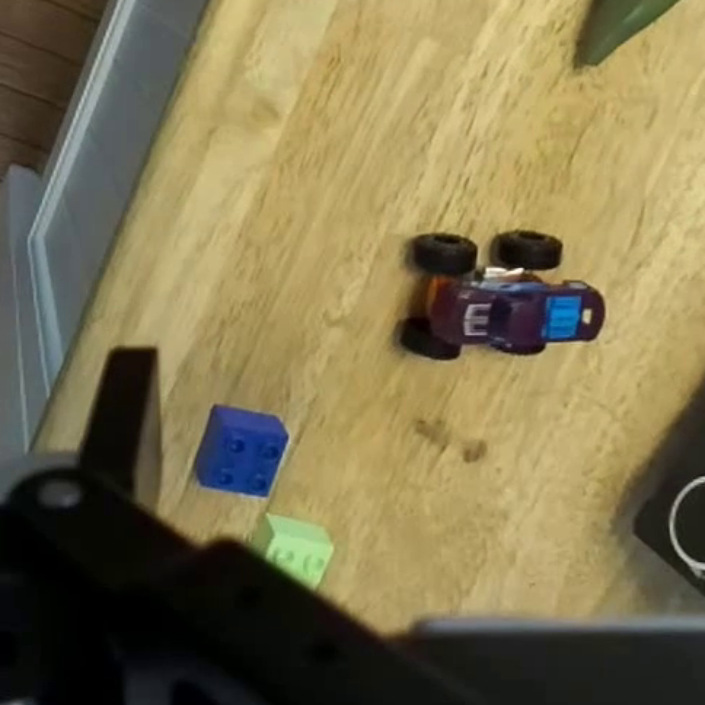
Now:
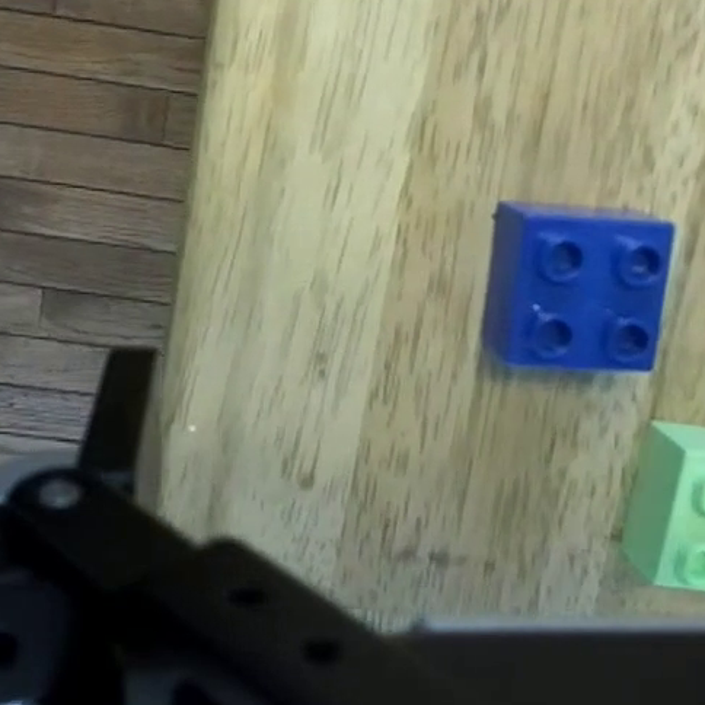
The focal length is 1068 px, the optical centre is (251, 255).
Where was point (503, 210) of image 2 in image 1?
[215, 408]
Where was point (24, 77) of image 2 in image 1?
out of view
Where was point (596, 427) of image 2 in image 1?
[239, 512]
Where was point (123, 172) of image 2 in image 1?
out of view
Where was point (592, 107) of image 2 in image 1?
[267, 367]
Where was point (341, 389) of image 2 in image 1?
hidden
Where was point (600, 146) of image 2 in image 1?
[267, 386]
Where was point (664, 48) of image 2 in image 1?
[305, 347]
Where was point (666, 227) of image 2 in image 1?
[285, 436]
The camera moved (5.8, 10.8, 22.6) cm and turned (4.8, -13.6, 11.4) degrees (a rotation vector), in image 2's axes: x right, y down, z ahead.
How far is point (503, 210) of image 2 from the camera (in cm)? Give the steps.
Match in image 1: (215, 408)
Lens distortion: small
Without the rotation = (215, 408) rotated by (-4.8, 13.6, -11.4) degrees = (513, 484)
Shift in y = 484 - 210 = 274 px
Pixels from centre = 484 - 255 = 229 px
Depth = (focal length * move down - pixels from centre * move ahead) / shift = (1068 * 10.8 - 229 * 22.6) / 274 = (11534.4 - 5175.4) / 274 = 6359 / 274 = 23.2 cm
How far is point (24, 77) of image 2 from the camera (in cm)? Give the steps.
Match in image 1: out of view, so can't triangulate
Estimated depth: about 113.6 cm
